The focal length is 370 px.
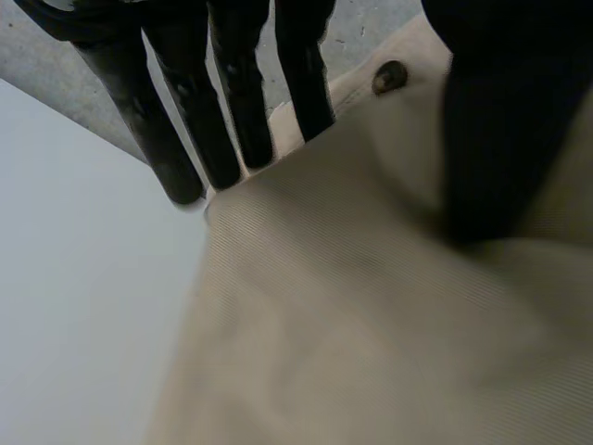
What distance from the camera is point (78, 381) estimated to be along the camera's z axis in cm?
41.9

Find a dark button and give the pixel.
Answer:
(390,76)

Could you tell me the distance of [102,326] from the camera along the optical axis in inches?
17.54

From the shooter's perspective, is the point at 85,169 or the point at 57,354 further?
the point at 85,169

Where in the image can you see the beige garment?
[352,305]

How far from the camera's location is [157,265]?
492 millimetres

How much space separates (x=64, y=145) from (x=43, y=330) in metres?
0.248

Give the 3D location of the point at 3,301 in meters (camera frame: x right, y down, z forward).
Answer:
(-0.334, 0.086, 0.409)

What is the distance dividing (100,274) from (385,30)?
1.620ft

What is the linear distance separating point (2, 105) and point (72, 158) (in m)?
0.106

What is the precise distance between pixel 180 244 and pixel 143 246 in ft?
0.161

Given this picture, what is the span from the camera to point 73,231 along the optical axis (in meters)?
0.466

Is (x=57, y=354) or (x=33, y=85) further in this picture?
(x=33, y=85)

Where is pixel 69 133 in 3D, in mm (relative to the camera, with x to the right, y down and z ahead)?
(-320, -131, 508)

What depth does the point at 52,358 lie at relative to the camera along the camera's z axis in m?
0.414

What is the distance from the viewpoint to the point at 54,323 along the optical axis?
426 millimetres

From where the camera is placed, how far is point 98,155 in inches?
20.08

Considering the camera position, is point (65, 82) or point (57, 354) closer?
point (57, 354)

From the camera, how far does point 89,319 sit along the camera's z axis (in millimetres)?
443
